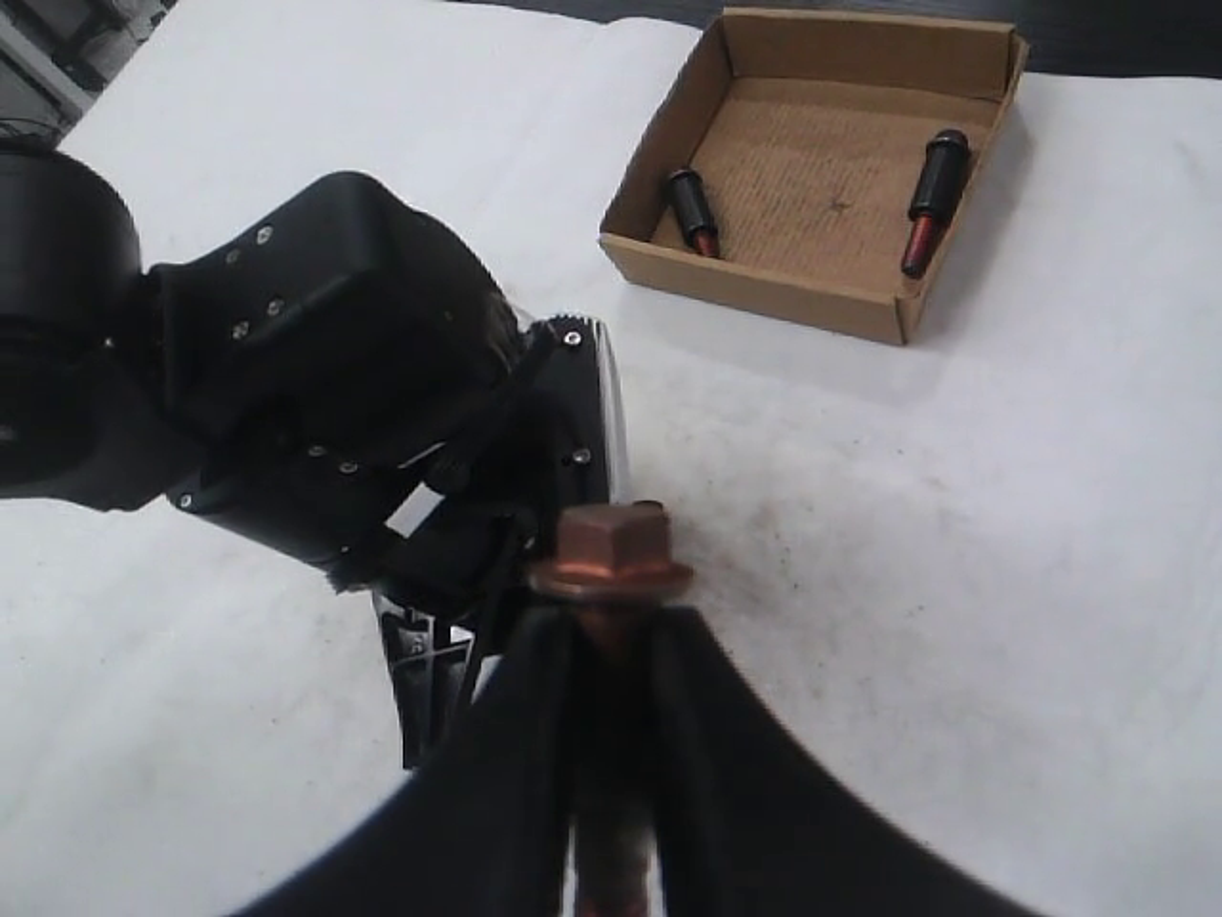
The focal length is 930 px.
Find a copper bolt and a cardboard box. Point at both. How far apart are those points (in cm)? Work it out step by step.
Copper bolt: pixel (606, 554), depth ≈ 10.9 cm
Cardboard box: pixel (764, 287), depth ≈ 42.4 cm
Gap across the image ≈ 10.2 cm
Depth gap = 42.4 − 10.9 = 31.5 cm
Distance = √(gap across the image² + depth gap²) = √(10.2² + 31.5²) = 33.1 cm
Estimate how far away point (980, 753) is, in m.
0.341
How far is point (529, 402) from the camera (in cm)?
29.7
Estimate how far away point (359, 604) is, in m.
0.458
